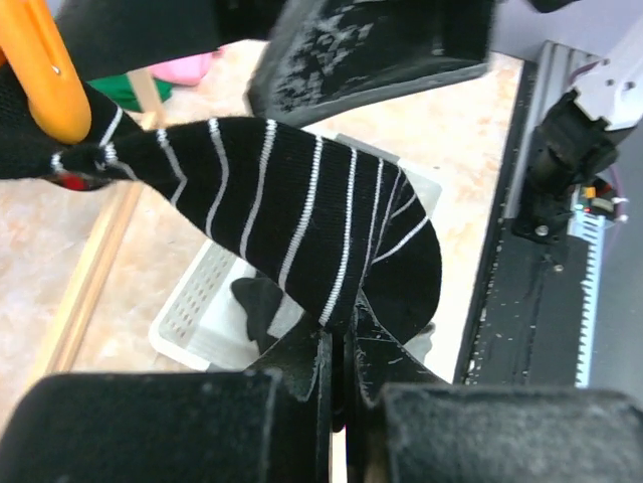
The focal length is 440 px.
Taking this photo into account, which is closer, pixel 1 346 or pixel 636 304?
pixel 1 346

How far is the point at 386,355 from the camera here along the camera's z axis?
8.7 cm

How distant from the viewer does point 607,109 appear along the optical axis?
0.434 meters

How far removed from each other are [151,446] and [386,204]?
8.4 cm

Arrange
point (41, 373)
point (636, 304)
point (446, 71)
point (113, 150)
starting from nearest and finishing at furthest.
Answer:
1. point (113, 150)
2. point (446, 71)
3. point (41, 373)
4. point (636, 304)

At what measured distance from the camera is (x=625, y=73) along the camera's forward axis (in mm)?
412

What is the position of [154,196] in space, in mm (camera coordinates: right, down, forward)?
(-213, -57, 562)

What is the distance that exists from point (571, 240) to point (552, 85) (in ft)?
0.974

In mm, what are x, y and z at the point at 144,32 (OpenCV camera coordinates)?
(-57, -67, 142)

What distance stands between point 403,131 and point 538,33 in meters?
0.345

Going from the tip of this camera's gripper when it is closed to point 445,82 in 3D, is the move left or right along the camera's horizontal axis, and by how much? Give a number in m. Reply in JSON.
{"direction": "right", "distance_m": 0.028}

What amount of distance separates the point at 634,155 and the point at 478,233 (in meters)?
0.295

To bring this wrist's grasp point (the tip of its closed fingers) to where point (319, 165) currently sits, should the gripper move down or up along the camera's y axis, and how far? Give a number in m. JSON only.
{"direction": "up", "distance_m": 0.035}

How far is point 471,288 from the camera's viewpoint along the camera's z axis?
520mm

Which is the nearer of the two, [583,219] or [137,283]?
[137,283]

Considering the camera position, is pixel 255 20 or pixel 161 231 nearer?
pixel 255 20

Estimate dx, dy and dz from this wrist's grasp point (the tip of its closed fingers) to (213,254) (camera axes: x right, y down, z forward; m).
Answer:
(-0.117, -0.006, 0.303)

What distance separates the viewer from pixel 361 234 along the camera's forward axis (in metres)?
0.098

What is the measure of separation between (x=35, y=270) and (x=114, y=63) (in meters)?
0.464

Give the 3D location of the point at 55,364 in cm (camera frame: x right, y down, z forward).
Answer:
(-26.1, 12.1, 43.4)

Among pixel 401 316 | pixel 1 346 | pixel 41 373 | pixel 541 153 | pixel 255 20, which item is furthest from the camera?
pixel 541 153

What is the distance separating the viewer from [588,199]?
580 millimetres

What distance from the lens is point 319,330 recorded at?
0.102 m

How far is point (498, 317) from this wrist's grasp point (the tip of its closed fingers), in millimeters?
411

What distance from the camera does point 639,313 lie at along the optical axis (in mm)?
505

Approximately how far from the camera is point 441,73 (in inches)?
4.64

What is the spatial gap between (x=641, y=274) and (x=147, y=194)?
639mm
